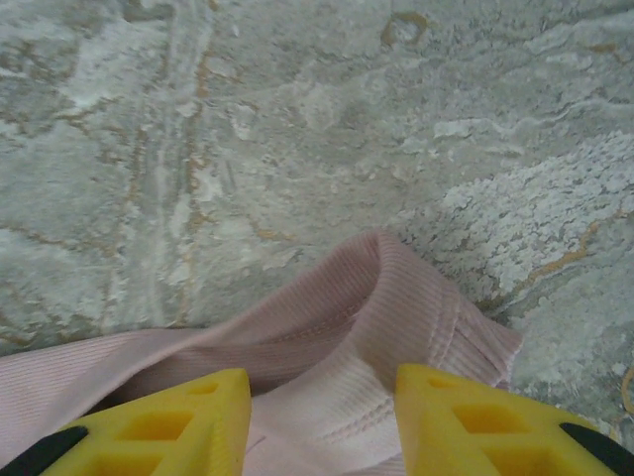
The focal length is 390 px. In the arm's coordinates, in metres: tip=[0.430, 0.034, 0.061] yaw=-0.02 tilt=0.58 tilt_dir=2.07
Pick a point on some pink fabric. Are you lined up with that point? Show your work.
Pink fabric: at (322, 346)
Where the gripper would land: (337, 370)
Gap right in the picture ≈ -0.011 m
Gap up in the picture ≈ 0.002 m
Picture right, in the arm's axes = (cos(yaw), sin(yaw)) = (cos(-0.02), sin(-0.02)) = (1.000, -0.020)
Picture up, in the arm's axes = (-sin(yaw), cos(yaw)) = (0.020, 1.000)
Move = gap right × picture right + gap up × picture up = -0.011 × (1.000, -0.020) + 0.002 × (0.020, 1.000) = (-0.011, 0.002) m
Goal = tip + move = (0.430, 0.034) + (-0.011, 0.002) = (0.419, 0.036) m
Distance to move = √((-0.011)² + 0.002²) = 0.011 m
Lined up (within 0.02 m)? 0.011 < 0.02, so yes
